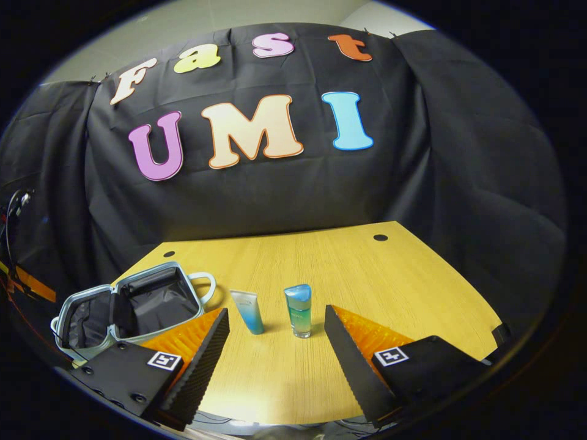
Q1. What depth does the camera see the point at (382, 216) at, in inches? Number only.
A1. 32.2

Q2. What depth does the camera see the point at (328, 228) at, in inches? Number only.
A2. 32.4

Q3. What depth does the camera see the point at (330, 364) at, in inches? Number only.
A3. 9.5

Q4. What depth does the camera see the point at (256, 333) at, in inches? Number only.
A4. 12.7

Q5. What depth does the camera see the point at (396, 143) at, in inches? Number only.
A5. 27.9

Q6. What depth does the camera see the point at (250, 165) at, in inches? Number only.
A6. 28.1

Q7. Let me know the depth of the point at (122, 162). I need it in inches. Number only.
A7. 25.9

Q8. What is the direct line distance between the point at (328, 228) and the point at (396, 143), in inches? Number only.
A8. 20.7

